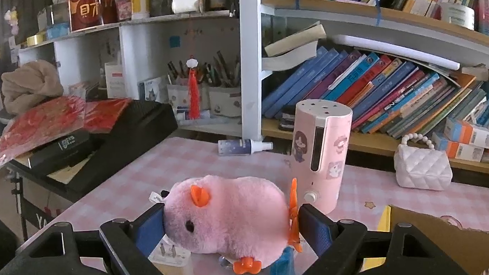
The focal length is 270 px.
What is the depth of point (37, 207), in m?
0.928
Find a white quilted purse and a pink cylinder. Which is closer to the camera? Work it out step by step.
White quilted purse: pixel (419, 167), depth ~ 41.1 cm
Pink cylinder: pixel (323, 123), depth ~ 32.0 cm
Compare the depths: 32.0 < 41.1
Answer: pink cylinder
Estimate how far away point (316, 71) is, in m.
0.571
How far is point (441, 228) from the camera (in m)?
0.195
